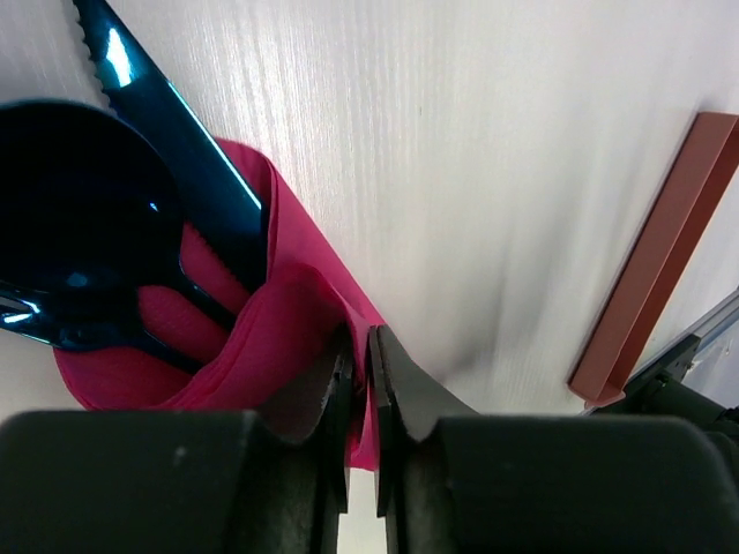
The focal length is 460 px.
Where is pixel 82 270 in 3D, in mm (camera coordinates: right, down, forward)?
(-64, -2, 99)

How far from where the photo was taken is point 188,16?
99mm

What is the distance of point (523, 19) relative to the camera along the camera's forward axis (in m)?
0.157

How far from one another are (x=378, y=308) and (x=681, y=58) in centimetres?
21.0

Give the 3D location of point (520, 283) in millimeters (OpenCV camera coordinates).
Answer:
(77, 2, 232)

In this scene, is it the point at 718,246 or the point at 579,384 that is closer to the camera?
the point at 579,384

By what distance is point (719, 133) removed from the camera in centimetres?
26.3

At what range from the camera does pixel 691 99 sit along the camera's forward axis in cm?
25.8

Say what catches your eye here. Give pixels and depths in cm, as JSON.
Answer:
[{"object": "blue utensils", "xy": [105, 219], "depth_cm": 9.7}]

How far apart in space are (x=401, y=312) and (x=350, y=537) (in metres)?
0.140

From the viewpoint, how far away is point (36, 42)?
0.087 m

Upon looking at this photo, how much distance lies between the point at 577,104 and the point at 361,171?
115 mm

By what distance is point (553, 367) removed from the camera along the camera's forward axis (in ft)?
1.006

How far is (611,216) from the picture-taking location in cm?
26.1

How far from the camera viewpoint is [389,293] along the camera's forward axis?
0.177m

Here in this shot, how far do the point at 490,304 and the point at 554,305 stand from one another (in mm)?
66

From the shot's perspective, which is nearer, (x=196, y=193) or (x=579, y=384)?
(x=196, y=193)

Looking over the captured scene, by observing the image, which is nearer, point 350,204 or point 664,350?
point 350,204
